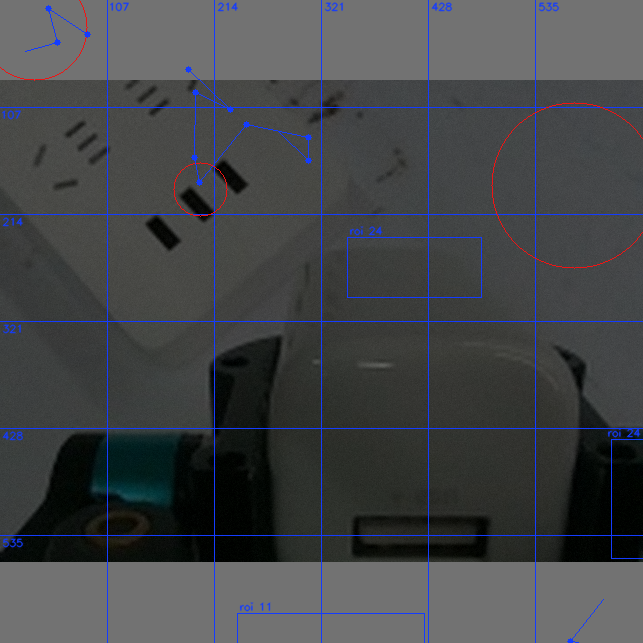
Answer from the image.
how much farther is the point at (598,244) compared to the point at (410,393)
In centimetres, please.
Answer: about 19.9 cm
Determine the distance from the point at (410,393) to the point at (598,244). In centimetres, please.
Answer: about 22.0 cm
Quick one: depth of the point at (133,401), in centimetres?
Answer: about 25.9 cm
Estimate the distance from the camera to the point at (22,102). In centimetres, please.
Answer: about 25.3 cm
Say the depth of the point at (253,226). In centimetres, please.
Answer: about 24.3 cm
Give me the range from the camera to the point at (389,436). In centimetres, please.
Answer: about 7.5 cm
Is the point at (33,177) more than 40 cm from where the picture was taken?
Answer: no
